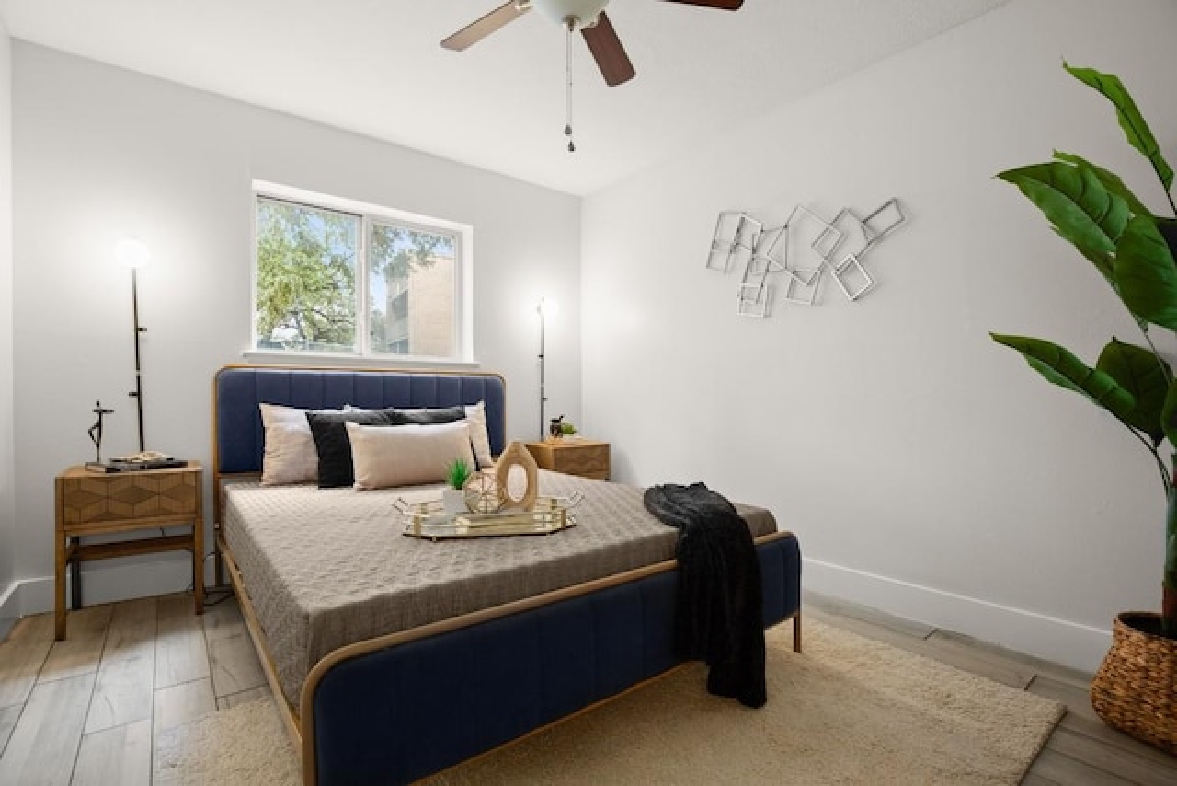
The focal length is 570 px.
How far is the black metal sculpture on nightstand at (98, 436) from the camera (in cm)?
293.2
